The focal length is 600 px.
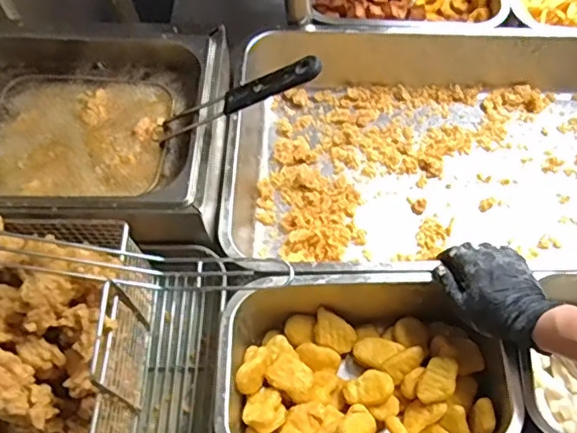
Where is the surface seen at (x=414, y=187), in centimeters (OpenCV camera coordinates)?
(18.1, -4.0, 84.5)

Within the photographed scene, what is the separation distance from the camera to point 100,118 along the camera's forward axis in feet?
2.571

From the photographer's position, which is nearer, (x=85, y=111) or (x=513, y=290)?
(x=513, y=290)

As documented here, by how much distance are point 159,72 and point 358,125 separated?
28.3cm

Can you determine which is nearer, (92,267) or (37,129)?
(92,267)

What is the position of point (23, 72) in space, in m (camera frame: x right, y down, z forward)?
(-0.331, -0.178, 0.854)

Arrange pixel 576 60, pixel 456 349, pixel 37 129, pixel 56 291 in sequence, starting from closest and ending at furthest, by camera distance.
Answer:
pixel 56 291 → pixel 456 349 → pixel 37 129 → pixel 576 60

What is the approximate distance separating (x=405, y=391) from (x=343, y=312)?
0.399ft

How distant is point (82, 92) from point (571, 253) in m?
0.659

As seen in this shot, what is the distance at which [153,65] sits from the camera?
2.773ft

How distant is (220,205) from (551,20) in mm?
609

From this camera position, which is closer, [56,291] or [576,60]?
[56,291]

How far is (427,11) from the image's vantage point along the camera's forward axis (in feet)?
3.417

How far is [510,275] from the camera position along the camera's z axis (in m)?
0.598

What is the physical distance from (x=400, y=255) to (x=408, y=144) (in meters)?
0.190

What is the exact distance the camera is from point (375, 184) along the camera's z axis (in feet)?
2.786

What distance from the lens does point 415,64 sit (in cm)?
94.0

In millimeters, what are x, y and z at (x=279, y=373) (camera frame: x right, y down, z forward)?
(-9, 173, 649)

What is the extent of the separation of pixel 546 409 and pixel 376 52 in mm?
574

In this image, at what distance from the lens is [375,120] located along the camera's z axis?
91.9 centimetres

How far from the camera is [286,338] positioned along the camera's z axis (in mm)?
714

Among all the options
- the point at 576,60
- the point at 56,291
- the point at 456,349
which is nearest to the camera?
the point at 56,291

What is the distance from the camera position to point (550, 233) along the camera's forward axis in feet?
2.571
